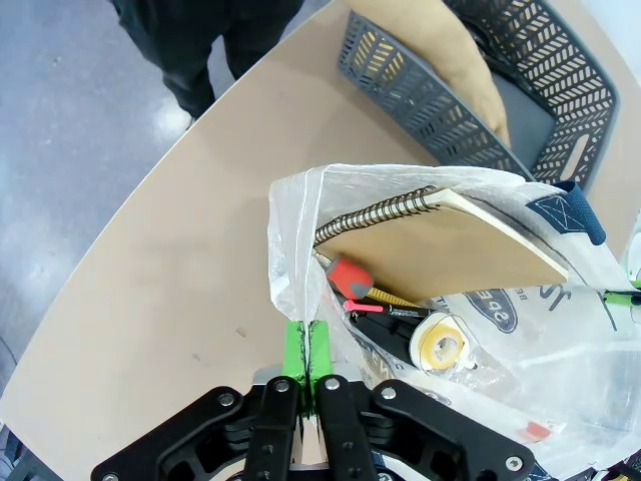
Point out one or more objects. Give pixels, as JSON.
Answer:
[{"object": "spiral notebook", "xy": [442, 242]}]

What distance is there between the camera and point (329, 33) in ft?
1.253

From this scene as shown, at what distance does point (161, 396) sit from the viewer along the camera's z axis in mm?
371

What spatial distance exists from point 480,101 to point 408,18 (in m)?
0.110

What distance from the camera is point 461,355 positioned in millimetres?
361

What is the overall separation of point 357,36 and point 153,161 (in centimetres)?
111.2

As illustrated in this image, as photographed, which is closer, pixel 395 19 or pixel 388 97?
pixel 395 19

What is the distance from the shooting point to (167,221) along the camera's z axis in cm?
36.6

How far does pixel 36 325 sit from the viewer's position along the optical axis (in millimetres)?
1158

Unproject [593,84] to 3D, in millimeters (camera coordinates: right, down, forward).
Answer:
(341, -200, 328)

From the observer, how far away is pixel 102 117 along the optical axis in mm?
1168

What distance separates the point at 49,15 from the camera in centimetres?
109.3

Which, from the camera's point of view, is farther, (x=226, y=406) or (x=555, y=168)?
(x=555, y=168)

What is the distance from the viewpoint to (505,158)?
0.311 metres

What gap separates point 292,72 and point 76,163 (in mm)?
1208

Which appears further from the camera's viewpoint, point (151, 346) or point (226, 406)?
point (151, 346)

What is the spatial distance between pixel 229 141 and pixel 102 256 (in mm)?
191

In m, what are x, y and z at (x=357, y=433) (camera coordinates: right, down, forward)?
(0.009, 0.046, 0.081)
